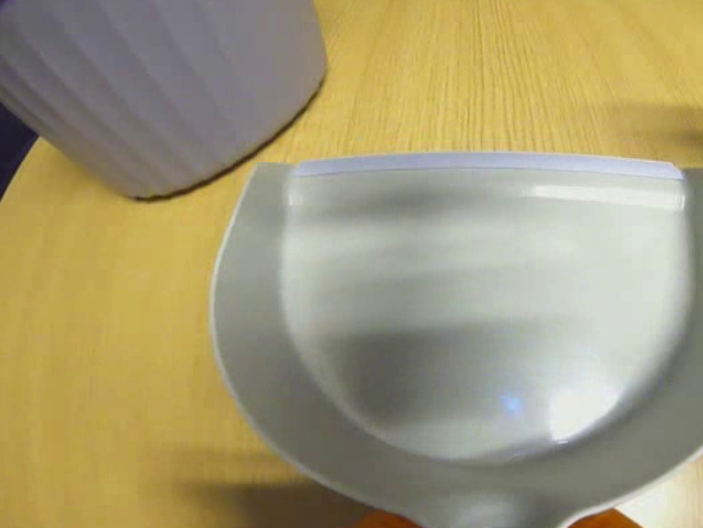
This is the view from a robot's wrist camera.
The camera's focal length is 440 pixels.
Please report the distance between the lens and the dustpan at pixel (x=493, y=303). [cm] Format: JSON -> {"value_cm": 14.2}
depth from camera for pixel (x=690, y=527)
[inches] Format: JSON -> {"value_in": 3.5}
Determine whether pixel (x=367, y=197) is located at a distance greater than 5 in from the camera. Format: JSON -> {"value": true}
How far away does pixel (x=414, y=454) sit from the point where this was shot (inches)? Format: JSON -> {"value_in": 4.9}
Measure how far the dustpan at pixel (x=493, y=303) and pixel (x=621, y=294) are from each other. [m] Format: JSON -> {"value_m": 0.047}
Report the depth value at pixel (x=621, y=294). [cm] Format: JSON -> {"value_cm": 12.9}
